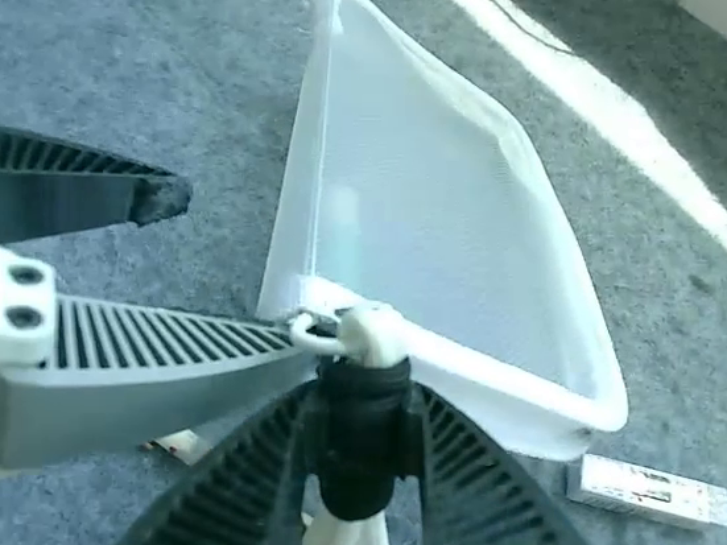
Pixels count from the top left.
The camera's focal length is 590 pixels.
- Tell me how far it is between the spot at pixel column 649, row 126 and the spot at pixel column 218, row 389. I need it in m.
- 0.316 metres
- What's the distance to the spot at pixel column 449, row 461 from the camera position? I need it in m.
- 0.099 metres
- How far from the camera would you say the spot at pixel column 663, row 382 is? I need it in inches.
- 10.4 inches
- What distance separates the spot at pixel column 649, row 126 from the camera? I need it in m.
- 0.342 metres
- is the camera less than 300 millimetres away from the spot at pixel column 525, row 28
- no
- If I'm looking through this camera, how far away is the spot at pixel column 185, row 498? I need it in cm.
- 8.8 centimetres
